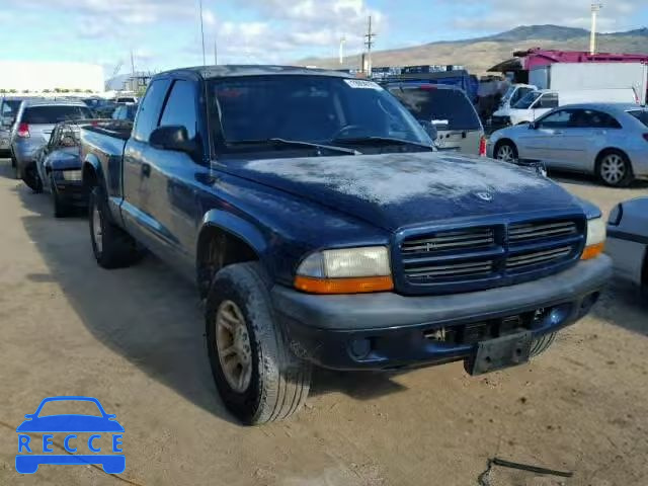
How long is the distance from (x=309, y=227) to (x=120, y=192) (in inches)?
129

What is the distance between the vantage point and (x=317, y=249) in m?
2.84

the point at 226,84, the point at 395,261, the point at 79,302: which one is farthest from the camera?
the point at 79,302

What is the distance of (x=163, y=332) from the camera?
4.86m

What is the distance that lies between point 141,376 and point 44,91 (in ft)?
196

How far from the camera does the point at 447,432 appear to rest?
11.2 feet

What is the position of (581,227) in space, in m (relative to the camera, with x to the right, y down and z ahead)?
(1.33, -0.08, 3.44)

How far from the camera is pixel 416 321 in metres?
2.83

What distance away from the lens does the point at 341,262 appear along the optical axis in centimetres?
285

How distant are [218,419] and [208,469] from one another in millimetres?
460

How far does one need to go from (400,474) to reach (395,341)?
68cm

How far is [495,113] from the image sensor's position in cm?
2281

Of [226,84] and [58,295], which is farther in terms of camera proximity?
[58,295]

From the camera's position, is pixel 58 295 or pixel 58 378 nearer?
pixel 58 378

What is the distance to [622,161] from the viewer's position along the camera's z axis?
11.8 m

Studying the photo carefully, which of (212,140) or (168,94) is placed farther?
(168,94)

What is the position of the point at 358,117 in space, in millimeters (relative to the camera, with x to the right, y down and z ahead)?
(239, -856, 4543)

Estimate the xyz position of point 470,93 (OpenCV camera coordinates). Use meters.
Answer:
(6.30, -6.43, 28.56)

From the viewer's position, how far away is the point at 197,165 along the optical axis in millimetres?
4051

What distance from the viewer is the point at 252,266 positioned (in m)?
3.34

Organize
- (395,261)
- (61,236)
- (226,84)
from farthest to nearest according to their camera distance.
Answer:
(61,236), (226,84), (395,261)

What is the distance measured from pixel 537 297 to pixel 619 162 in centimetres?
990

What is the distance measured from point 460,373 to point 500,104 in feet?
76.7
